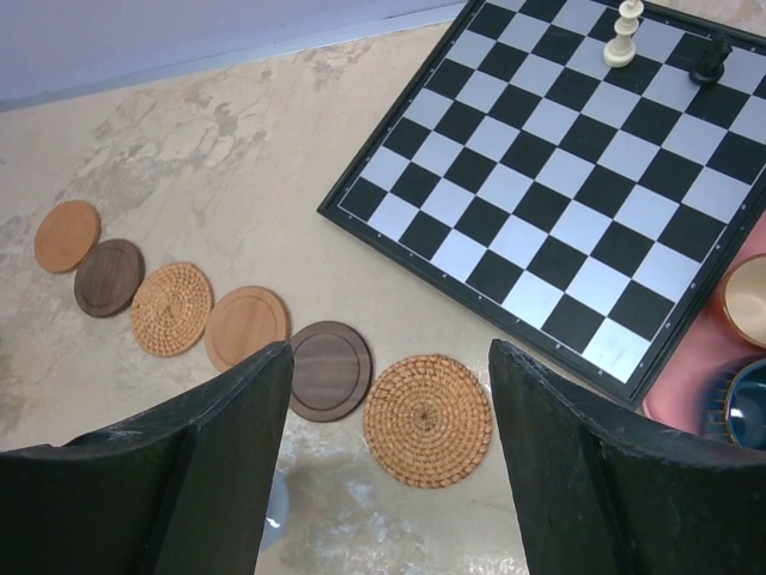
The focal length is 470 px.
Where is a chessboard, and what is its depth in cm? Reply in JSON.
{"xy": [575, 180], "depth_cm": 38.8}
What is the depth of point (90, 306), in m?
0.508
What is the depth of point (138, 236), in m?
0.523
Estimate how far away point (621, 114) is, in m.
0.392
